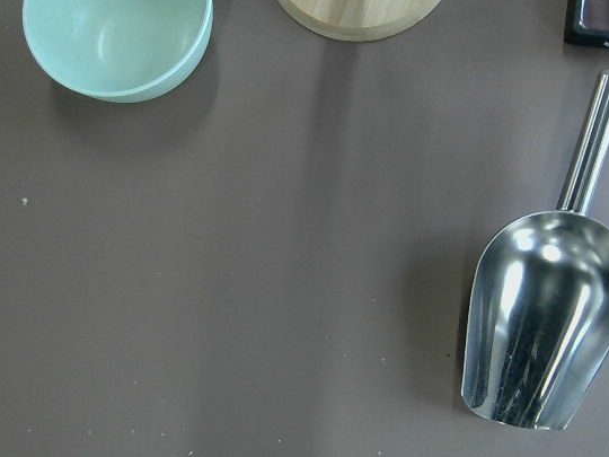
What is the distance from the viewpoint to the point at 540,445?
13.79 inches

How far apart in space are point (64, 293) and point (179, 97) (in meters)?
0.174

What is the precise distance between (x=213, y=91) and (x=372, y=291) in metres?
0.196

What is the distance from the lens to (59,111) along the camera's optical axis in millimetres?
417

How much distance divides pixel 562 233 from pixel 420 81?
150 millimetres

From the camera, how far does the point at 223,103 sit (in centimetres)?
40.6

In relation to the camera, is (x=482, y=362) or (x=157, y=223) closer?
(x=482, y=362)

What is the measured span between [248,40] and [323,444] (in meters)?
0.308

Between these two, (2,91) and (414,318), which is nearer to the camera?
(414,318)

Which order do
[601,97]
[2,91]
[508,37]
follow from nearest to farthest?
[601,97], [508,37], [2,91]

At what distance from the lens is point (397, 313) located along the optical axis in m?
0.372

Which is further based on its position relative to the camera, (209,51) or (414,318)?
(209,51)

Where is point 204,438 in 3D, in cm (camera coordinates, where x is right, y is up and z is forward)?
(-7.2, -15.1, 37.1)

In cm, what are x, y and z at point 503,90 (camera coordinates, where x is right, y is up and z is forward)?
(14.7, 10.2, 38.8)

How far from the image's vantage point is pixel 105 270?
0.395 m

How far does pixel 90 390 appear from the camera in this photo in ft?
1.256

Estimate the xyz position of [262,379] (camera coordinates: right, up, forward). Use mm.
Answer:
(-30, -109, 373)

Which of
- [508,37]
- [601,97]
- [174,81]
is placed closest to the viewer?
[601,97]

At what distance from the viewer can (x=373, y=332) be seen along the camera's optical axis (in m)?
0.371

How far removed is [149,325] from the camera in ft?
1.266

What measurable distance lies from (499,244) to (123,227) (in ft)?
0.889

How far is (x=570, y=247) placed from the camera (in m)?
0.339

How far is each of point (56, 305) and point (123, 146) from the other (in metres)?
0.131
